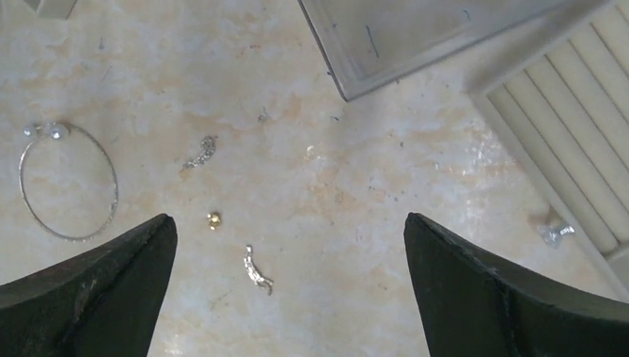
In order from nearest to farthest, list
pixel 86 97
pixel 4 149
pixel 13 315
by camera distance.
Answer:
1. pixel 13 315
2. pixel 86 97
3. pixel 4 149

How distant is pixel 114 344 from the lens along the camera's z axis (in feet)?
0.319

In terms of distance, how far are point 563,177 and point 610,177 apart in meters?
0.027

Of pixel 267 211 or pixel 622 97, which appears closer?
pixel 622 97

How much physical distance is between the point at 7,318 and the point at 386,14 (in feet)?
0.935

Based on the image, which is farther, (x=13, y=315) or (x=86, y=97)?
(x=86, y=97)

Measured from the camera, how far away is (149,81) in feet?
1.097

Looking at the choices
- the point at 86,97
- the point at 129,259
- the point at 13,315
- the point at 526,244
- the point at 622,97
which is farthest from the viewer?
the point at 86,97

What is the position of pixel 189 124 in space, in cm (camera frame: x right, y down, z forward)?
(-10.5, -4.5, 33.7)

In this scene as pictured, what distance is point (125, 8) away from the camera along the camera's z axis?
323 millimetres

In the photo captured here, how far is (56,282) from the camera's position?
81 mm

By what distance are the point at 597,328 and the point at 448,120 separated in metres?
0.257

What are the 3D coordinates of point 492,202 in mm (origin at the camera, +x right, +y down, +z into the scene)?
(132, 18, 307)

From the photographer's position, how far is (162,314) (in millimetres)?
388

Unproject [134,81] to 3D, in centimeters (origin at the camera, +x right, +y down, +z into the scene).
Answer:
(-15.3, -8.2, 33.7)

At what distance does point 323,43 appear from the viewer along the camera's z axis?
30.2cm

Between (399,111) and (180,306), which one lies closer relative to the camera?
(399,111)

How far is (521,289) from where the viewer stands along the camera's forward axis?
3.25 inches

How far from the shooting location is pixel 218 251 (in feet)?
1.181

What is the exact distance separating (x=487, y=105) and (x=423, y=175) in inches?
2.64

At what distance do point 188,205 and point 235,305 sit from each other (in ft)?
0.329

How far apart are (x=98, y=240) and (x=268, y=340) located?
0.187 meters

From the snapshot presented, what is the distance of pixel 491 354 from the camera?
86 mm
